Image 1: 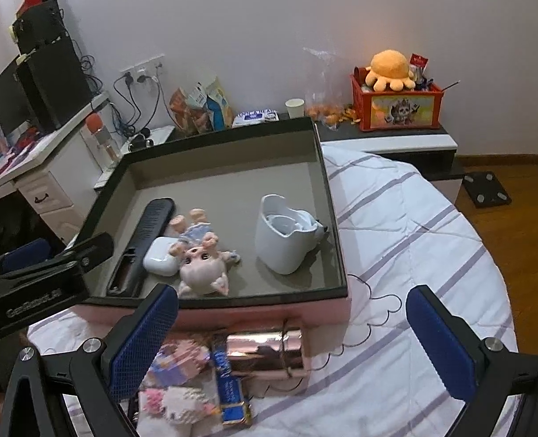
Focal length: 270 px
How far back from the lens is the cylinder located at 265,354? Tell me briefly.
6 inches, roughly.
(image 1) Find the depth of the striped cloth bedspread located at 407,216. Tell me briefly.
That's 10 inches.
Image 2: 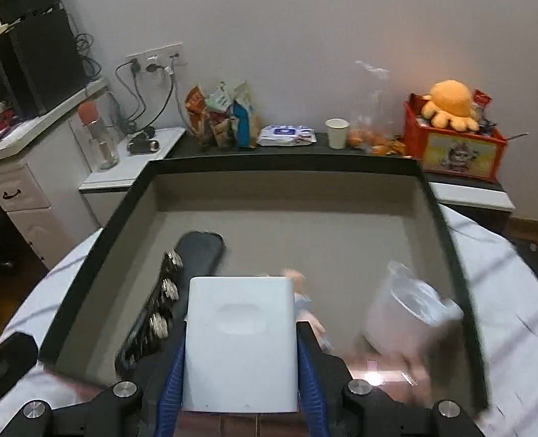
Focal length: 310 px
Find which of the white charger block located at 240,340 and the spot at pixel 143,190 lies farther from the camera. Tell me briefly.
I'd go with the spot at pixel 143,190.
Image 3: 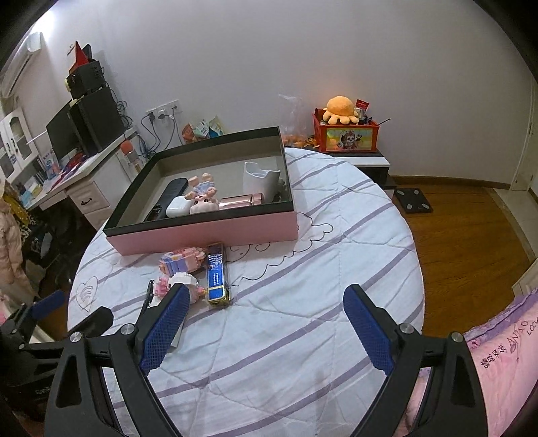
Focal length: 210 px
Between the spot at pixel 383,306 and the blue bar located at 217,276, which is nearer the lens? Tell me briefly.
The spot at pixel 383,306 sits closer.
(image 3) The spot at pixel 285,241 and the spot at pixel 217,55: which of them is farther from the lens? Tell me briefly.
The spot at pixel 217,55 is deeper.
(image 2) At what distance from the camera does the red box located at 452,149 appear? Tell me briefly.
The camera is 33 inches from the red box located at 452,149.
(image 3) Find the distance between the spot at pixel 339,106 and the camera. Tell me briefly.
Estimated at 33 inches.
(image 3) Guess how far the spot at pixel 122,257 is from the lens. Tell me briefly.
It's roughly 11 inches from the lens.
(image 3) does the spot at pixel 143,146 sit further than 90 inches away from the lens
no
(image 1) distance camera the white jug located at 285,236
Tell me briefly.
The white jug located at 285,236 sits about 8 inches away.
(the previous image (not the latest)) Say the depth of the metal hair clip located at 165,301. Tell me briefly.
Approximately 8 inches.
